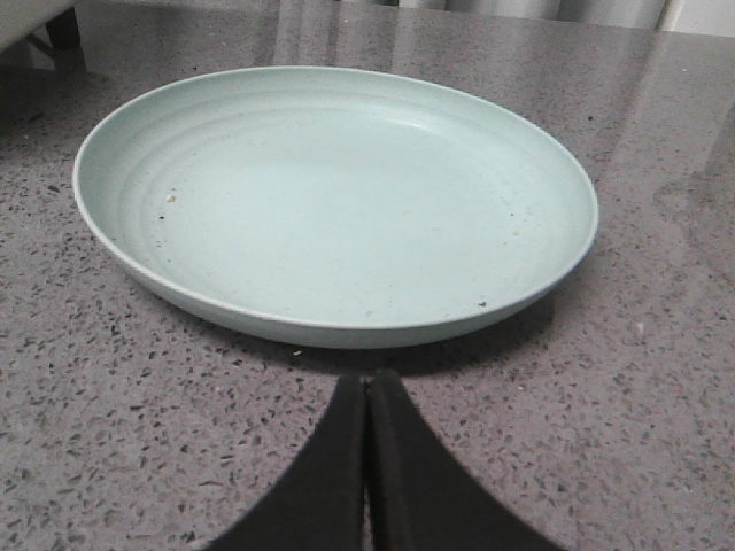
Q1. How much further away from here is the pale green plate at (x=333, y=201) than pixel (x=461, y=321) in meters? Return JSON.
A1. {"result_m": 0.086}

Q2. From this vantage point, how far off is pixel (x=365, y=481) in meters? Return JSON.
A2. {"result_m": 0.086}

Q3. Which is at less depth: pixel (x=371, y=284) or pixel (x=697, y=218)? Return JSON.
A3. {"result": "pixel (x=371, y=284)"}

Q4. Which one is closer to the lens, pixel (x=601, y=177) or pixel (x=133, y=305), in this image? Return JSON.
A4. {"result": "pixel (x=133, y=305)"}

